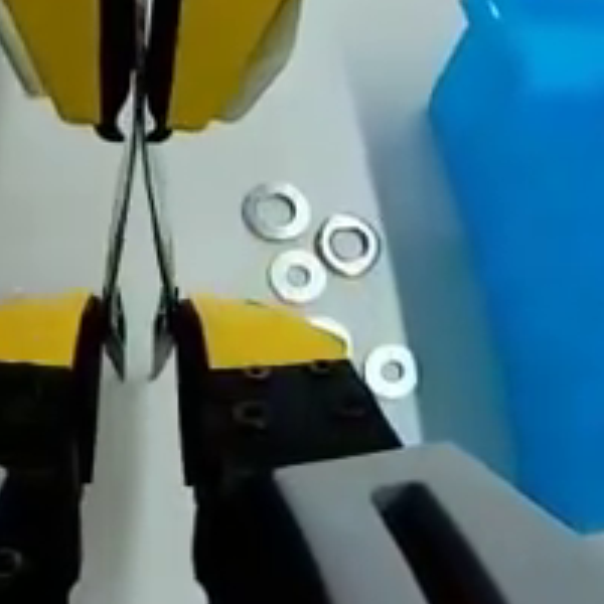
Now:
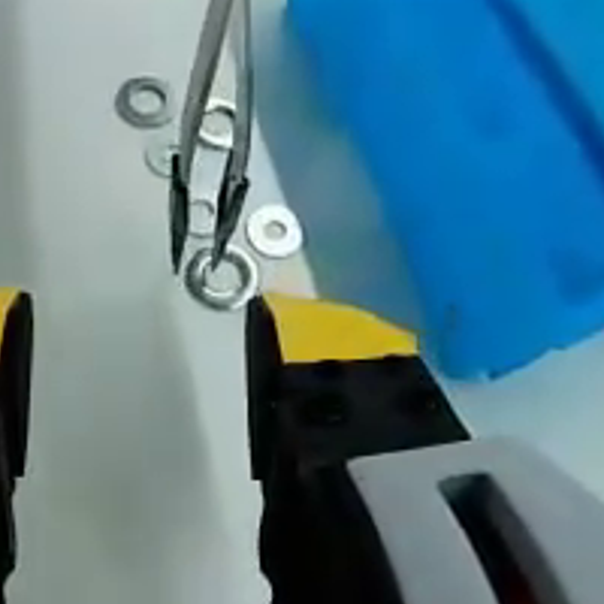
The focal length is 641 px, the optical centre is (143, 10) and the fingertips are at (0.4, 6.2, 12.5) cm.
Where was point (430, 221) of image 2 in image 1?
[542, 378]
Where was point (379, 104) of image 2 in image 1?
[508, 238]
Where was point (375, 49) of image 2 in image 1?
[512, 174]
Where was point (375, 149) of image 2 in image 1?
[499, 290]
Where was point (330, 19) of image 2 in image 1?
[472, 134]
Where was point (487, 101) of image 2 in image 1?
out of view
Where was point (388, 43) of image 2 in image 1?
[525, 168]
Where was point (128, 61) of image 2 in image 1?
[258, 161]
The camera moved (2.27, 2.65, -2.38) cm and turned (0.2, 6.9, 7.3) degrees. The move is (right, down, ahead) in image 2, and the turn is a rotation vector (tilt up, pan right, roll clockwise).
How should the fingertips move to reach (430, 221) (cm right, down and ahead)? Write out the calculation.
Same point in image 1: (542, 378)
Lens distortion: too large to triangulate
Depth by eye ≈ 14.5 cm
Right of the camera ≈ 7.3 cm
Down from the camera ≈ 5.4 cm
Offset = (right, down, depth) - fingertips = (7.3, 5.4, 14.5) - (0.4, 6.2, 12.5) = (6.9, -0.8, 2.0) cm
Between the fingers? no
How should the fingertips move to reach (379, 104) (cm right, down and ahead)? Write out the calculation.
Same point in image 1: (508, 238)
Lens distortion: too large to triangulate
Depth by eye ≈ 17.3 cm
Right of the camera ≈ 6.7 cm
Down from the camera ≈ 2.7 cm
Offset = (right, down, depth) - fingertips = (6.7, 2.7, 17.3) - (0.4, 6.2, 12.5) = (6.3, -3.5, 4.8) cm
Between the fingers? no
